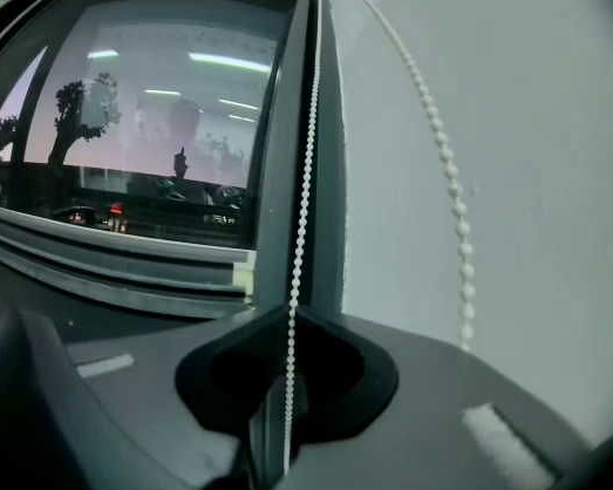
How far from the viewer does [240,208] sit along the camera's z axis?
0.16 metres

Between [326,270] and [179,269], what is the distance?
0.398ft

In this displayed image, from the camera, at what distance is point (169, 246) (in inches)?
4.93

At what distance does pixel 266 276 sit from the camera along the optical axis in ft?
0.49

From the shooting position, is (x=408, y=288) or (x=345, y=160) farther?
(x=345, y=160)

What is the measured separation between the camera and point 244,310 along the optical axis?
0.14 m

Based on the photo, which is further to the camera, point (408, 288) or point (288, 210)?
point (288, 210)

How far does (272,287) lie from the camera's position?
150 mm

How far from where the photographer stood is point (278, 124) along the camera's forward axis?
0.15 meters

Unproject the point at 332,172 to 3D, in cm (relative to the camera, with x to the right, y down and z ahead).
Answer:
(2.3, -6.1, 14.4)

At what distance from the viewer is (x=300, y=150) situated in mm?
162

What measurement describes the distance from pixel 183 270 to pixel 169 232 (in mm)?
37

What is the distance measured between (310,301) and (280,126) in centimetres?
16.7

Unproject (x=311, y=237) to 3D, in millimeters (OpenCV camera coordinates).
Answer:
(4, -6, 140)

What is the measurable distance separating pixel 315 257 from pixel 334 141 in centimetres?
10.6

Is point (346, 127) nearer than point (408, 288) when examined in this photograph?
No

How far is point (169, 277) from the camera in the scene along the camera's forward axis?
4.85 inches

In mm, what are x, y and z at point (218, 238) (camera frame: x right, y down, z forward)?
(-79, -5, 148)

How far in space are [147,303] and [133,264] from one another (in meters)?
0.04

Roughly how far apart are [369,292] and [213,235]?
136mm

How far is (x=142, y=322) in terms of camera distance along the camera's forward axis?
11.8cm
